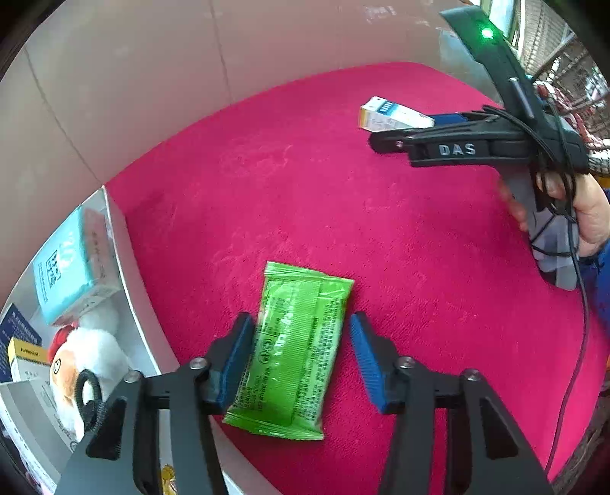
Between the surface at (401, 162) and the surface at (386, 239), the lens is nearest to the surface at (386, 239).
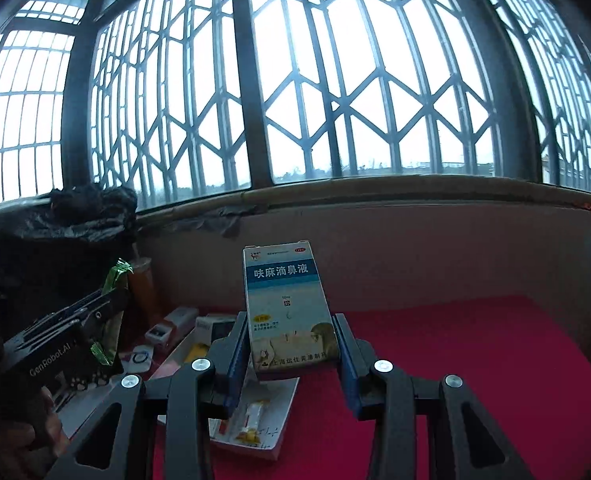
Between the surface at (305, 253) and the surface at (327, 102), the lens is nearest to the surface at (305, 253).
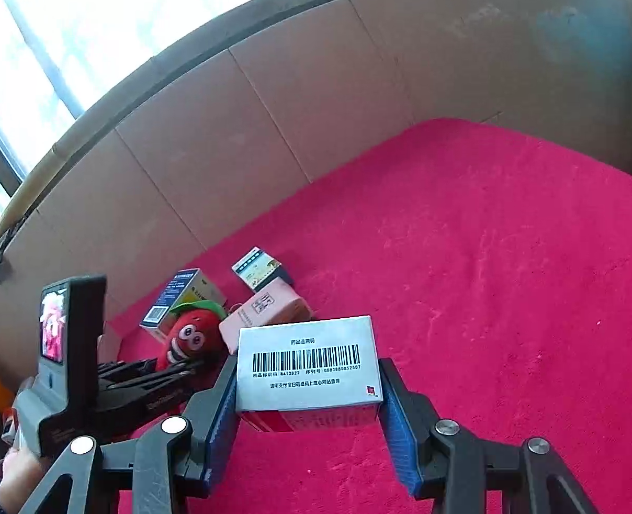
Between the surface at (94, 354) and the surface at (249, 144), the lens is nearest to the surface at (94, 354).
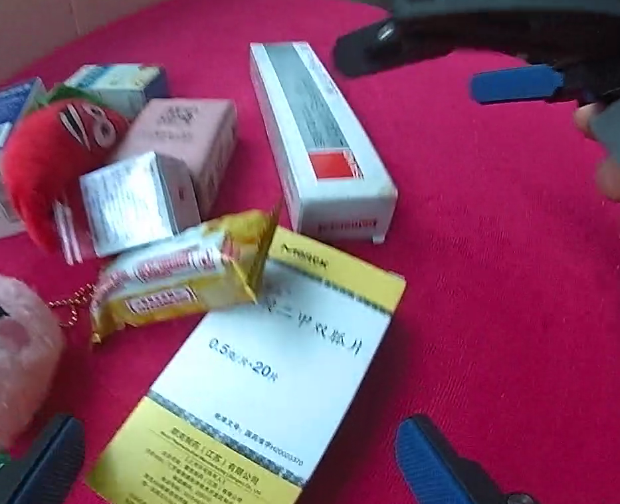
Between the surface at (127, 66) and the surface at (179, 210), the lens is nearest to the surface at (179, 210).
